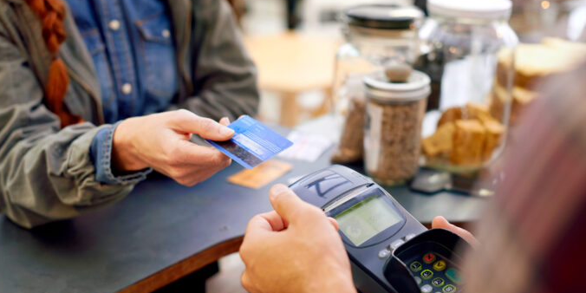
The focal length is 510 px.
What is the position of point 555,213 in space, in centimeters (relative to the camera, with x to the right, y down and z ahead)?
(16, 4, 31)

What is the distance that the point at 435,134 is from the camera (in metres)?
1.22

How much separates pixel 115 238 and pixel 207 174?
0.21 m

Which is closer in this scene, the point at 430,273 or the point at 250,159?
the point at 430,273

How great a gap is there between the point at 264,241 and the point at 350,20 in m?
0.77

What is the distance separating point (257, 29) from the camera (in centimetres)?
569

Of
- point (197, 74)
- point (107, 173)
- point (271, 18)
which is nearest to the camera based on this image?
point (107, 173)

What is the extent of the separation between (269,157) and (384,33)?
58cm

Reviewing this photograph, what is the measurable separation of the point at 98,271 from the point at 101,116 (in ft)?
1.57

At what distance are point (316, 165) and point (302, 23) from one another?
3.54m

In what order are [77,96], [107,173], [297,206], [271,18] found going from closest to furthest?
[297,206]
[107,173]
[77,96]
[271,18]

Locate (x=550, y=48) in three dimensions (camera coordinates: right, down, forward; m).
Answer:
(0.89, -0.34, 1.78)

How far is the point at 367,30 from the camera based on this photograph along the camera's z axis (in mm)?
1230

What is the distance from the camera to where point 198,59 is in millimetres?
1402

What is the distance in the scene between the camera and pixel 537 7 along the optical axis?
2289 millimetres

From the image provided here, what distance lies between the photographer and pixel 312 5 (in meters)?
5.48

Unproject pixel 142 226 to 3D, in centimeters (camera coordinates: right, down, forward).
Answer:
(-29, 15, 98)

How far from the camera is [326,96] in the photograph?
2.87m

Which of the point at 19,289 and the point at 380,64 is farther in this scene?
the point at 380,64

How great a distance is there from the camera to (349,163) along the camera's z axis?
1236mm

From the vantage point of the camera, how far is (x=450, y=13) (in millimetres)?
1183

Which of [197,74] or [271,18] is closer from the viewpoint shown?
[197,74]

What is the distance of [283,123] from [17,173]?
186 centimetres
